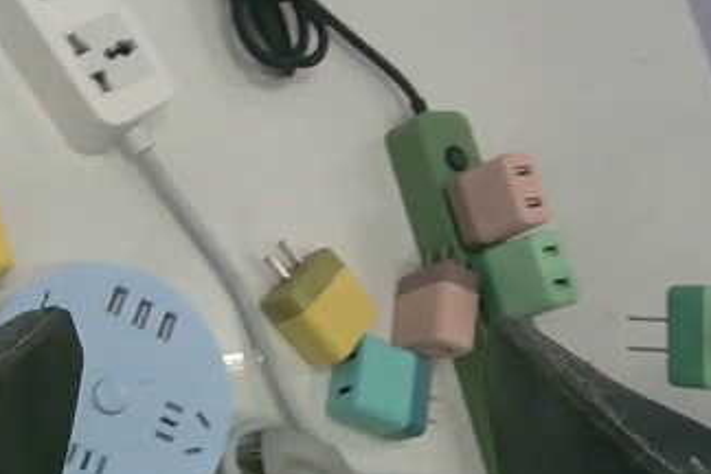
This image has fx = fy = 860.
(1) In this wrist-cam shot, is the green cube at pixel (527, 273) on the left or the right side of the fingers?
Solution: right
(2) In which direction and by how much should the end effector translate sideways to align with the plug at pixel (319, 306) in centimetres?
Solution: 0.9 to the right
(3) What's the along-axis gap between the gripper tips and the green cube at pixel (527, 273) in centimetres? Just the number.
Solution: 18.1
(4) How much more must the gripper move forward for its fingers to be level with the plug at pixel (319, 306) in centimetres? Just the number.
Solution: 14.9
